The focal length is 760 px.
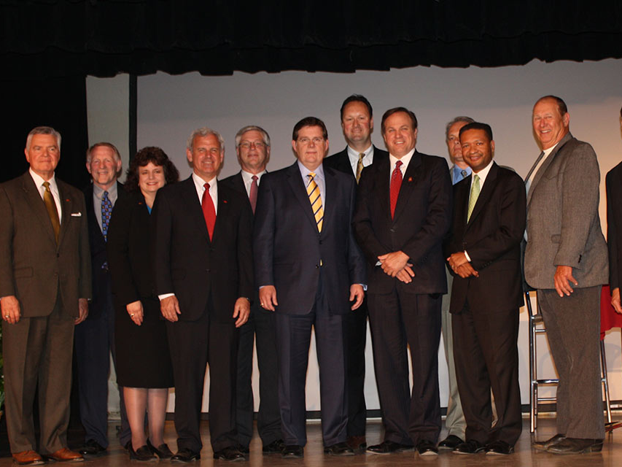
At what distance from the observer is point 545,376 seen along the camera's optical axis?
6.08m

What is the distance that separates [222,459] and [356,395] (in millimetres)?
807

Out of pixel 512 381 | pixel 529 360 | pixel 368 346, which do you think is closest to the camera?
pixel 512 381

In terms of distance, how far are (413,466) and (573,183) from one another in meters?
1.65

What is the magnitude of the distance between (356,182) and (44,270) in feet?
5.91

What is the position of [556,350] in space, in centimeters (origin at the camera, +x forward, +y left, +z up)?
(400, -130, -62)

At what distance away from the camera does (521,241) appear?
3992 mm

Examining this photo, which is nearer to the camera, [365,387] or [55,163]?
[55,163]

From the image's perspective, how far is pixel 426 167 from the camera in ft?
13.6

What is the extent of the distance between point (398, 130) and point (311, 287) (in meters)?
0.98

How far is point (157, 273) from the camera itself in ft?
13.4

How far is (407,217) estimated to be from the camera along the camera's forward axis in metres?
4.07

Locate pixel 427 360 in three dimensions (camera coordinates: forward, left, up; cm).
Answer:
(400, -61, -67)

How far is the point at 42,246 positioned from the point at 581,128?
4289mm

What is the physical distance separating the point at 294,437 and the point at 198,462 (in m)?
0.51

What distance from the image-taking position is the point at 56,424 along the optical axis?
4312 millimetres

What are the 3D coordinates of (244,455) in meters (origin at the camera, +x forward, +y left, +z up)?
(4.04, 0.35, -1.17)

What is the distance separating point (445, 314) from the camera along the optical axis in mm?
4802

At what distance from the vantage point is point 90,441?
452 cm

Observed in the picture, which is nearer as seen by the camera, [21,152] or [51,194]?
[51,194]

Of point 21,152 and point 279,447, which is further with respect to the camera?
point 21,152

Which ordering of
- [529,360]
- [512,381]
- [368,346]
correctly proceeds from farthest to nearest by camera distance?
[368,346]
[529,360]
[512,381]

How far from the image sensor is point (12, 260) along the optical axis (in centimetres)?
428
